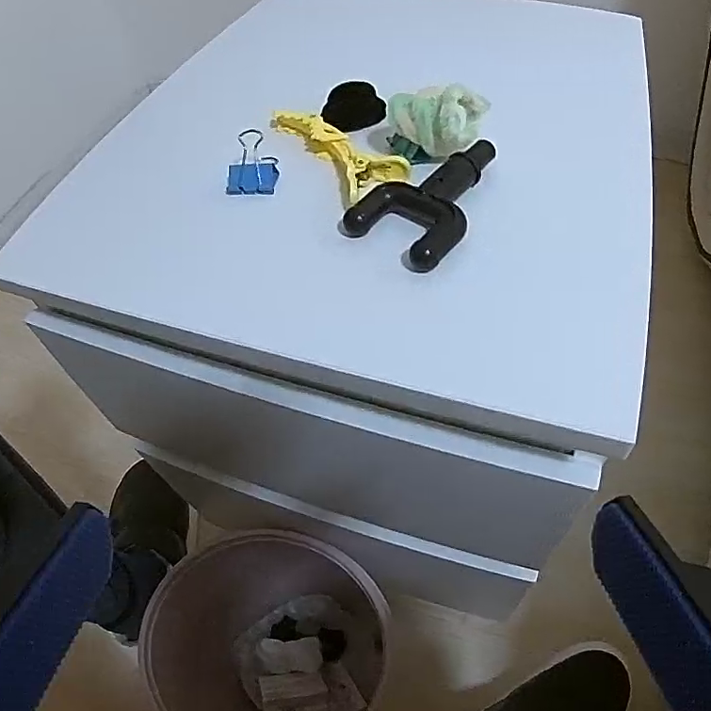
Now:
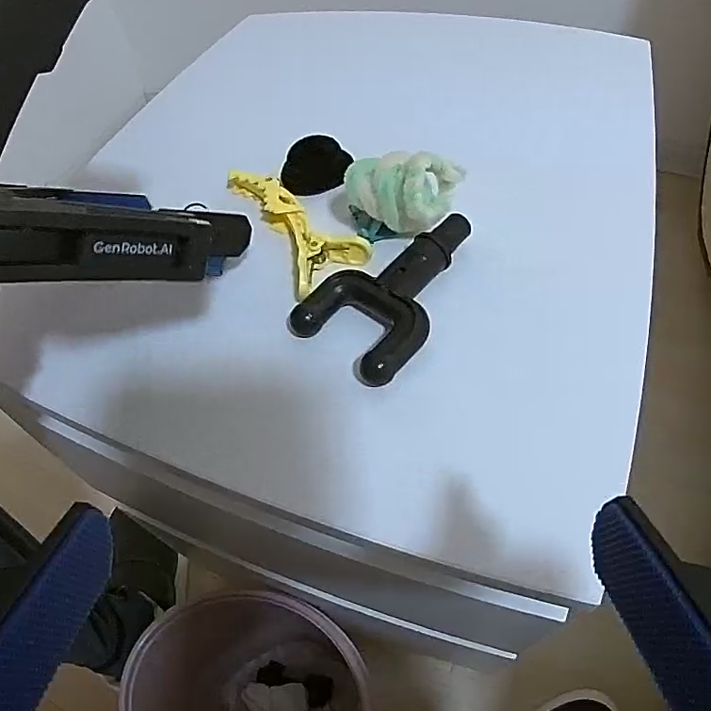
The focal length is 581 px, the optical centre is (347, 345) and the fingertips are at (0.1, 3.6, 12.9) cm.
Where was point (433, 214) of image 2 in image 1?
[464, 138]
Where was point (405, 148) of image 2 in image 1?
[436, 84]
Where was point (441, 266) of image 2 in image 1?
[472, 179]
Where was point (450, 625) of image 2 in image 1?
[478, 542]
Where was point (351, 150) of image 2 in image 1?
[382, 96]
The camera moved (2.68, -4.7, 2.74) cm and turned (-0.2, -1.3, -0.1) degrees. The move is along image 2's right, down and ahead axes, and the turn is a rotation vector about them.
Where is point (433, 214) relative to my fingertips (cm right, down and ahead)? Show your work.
In image 1: (464, 138)
Lens distortion: too large to triangulate
Depth by eye ≈ 23.7 cm
Right of the camera ≈ 3.6 cm
Down from the camera ≈ -5.5 cm
From the fingertips = (right, down, depth) - fingertips = (3.6, -5.5, 23.7) - (0.1, 3.6, 12.9) = (3.5, -9.1, 10.8) cm
Between the fingers? no
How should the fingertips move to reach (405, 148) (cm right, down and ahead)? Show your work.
In image 1: (436, 84)
Lens distortion: too large to triangulate
Depth by eye ≈ 30.0 cm
Right of the camera ≈ 3.1 cm
Down from the camera ≈ -10.6 cm
From the fingertips = (right, down, depth) - fingertips = (3.1, -10.6, 30.0) - (0.1, 3.6, 12.9) = (3.0, -14.2, 17.1) cm
Between the fingers? no
